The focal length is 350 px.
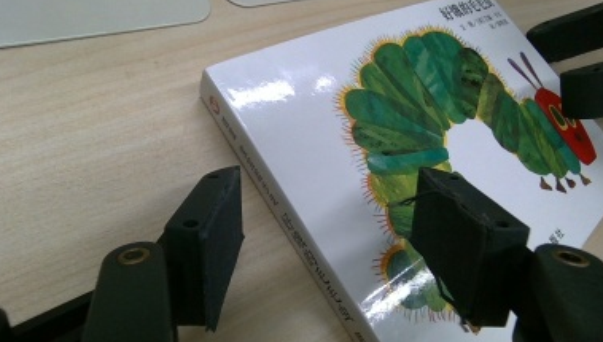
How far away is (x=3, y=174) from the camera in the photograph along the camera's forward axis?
0.095m

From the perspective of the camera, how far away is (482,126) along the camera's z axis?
135mm

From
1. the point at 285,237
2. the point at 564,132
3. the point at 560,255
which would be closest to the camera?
the point at 560,255

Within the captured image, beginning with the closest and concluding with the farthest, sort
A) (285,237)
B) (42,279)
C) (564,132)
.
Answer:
(42,279) → (285,237) → (564,132)

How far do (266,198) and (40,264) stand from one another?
6.4cm

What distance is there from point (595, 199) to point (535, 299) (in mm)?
122

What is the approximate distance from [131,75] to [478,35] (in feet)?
0.517

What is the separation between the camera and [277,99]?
0.378ft

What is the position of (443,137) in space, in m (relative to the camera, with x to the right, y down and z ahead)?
(0.050, -0.012, 0.121)

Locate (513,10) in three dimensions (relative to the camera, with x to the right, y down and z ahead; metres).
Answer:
(0.135, -0.102, 0.220)

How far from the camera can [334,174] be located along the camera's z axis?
0.327 feet

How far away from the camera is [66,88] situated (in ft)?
0.358

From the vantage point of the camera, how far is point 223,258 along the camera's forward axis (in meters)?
0.078

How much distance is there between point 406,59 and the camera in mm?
135

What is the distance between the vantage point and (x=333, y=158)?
102 millimetres

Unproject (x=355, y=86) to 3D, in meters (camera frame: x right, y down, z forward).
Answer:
(0.018, -0.028, 0.115)

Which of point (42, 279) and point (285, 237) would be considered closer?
point (42, 279)

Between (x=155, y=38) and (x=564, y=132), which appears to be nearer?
(x=155, y=38)

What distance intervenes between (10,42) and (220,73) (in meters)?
0.066

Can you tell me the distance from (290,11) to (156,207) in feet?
0.340

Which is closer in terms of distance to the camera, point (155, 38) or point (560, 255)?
point (560, 255)

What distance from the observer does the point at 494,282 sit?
2.71 inches

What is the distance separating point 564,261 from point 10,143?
0.453ft
